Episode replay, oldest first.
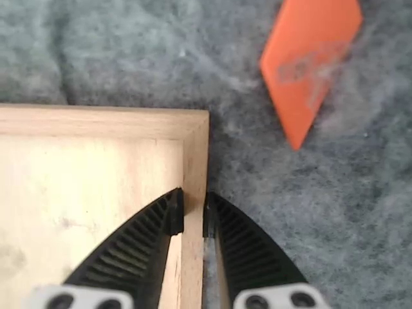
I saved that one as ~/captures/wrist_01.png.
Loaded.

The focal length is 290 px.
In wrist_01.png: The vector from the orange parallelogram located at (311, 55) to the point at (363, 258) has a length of 3.7 inches.
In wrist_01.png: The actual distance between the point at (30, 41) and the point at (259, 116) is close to 3.5 inches.
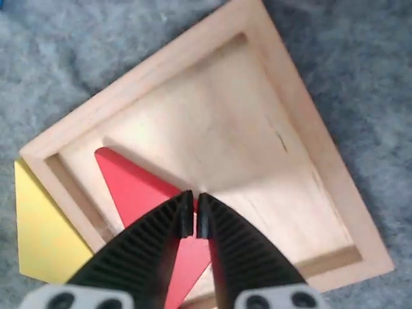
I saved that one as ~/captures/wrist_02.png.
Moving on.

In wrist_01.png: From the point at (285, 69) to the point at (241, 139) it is 1.2 inches.
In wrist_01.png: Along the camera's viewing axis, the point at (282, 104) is 4.2 inches out.
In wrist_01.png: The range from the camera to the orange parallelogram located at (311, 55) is 3.9 inches.
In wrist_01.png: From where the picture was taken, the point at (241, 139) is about 4.6 inches away.
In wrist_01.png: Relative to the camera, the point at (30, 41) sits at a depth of 4.2 inches.
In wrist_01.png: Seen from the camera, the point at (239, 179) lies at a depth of 4.8 inches.
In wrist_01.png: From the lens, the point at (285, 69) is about 4.0 inches away.
